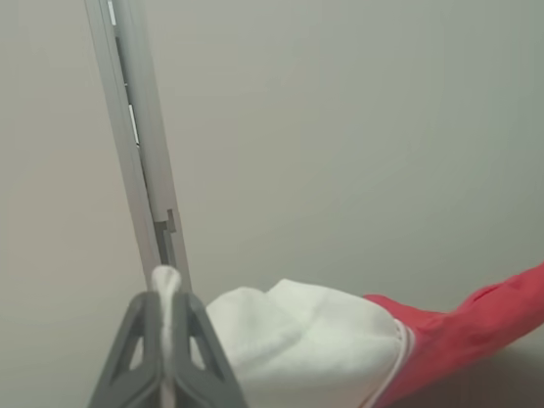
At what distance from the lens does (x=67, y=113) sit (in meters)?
0.576

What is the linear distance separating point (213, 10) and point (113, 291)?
0.406 metres

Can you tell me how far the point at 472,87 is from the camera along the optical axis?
989 mm

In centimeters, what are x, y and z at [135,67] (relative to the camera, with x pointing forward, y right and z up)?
(63.4, -17.9, 18.0)

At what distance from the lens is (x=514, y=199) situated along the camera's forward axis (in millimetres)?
1096

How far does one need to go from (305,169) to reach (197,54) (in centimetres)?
24.5

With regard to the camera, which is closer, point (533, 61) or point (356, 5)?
point (356, 5)

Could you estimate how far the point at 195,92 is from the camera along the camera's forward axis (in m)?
0.682

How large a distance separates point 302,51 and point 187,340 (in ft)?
2.416

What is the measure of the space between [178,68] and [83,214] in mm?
237

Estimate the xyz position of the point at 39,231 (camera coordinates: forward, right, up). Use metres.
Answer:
(0.560, -0.288, -0.030)

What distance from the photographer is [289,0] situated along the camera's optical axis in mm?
754

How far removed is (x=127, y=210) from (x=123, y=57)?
0.198m

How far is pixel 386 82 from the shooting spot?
873mm

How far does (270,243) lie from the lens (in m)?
0.773

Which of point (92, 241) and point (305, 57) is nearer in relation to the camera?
point (92, 241)

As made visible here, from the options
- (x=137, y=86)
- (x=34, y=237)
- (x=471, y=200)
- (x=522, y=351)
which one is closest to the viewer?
(x=522, y=351)

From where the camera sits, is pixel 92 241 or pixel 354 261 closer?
pixel 92 241

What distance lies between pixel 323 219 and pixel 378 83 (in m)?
0.238

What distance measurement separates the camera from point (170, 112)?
0.663m

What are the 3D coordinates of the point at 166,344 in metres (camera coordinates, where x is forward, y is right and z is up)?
(0.083, -0.019, -0.025)

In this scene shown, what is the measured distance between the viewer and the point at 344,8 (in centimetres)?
81.0

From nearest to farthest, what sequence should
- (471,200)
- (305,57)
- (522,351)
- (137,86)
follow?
(522,351) → (137,86) → (305,57) → (471,200)
